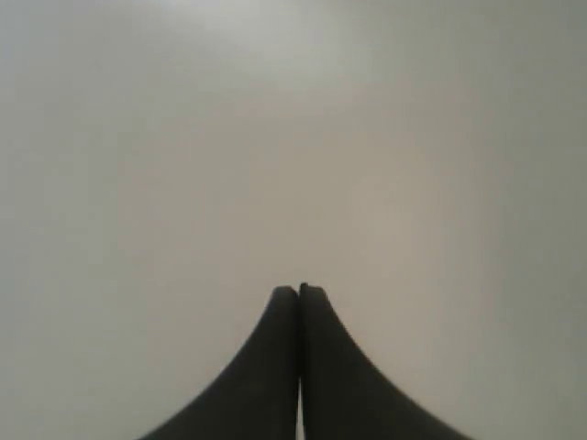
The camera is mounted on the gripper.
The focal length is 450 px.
The spot at 438,355 sits deeper in the scene than the spot at 360,375, by 12.4 cm.
Seen from the camera, of the spot at 234,412 and the spot at 531,181 the further one is the spot at 531,181.
distance from the spot at 531,181 to the spot at 438,355 is roughly 8.4 cm
In this image, the depth of the spot at 315,365 is roughly 8.0 cm.
Between the spot at 568,174 and the spot at 245,407, the nearer to the camera turns out to be the spot at 245,407.
